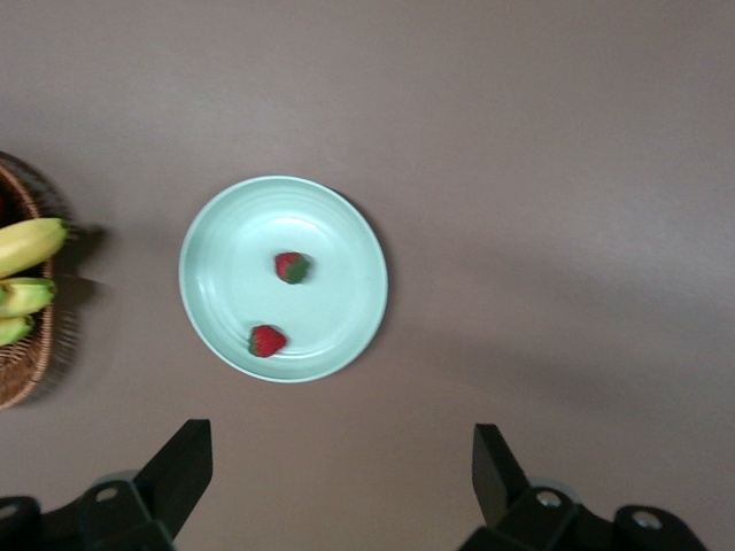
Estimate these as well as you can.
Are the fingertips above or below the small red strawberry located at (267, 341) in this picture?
below
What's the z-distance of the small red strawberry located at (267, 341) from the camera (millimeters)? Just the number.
432
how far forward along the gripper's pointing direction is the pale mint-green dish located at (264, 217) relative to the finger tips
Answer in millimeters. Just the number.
272
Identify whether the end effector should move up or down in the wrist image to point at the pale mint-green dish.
up
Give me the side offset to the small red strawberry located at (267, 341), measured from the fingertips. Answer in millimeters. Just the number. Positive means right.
-91
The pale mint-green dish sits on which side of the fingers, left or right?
left
